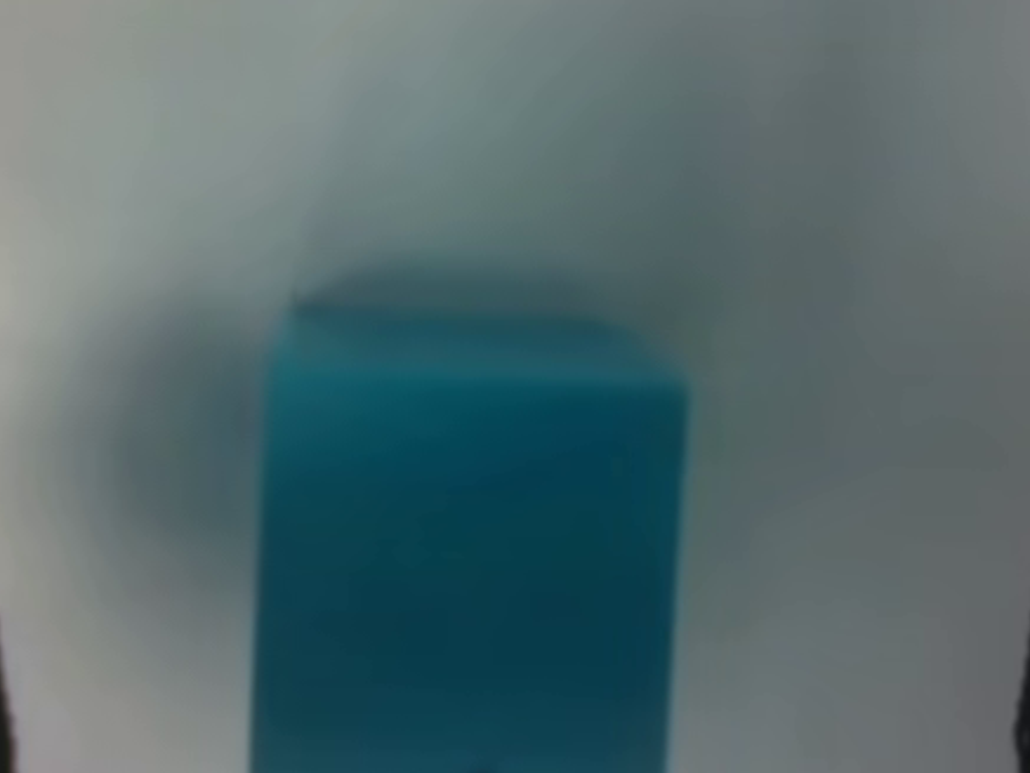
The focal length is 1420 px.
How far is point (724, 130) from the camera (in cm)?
14.8
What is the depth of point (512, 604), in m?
0.125
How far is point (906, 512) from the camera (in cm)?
15.1
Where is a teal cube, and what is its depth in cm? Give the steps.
Location: (467, 550)
Opposite edges: (260, 537), (677, 558)
Span in the image = sqrt((677 - 260)^2 + (558 - 537)^2) = 418 px
Actual span: about 3.7 cm
Depth = focal length * actual span / span in the image = 1420 * 3.7 / 418 = 12.6 cm
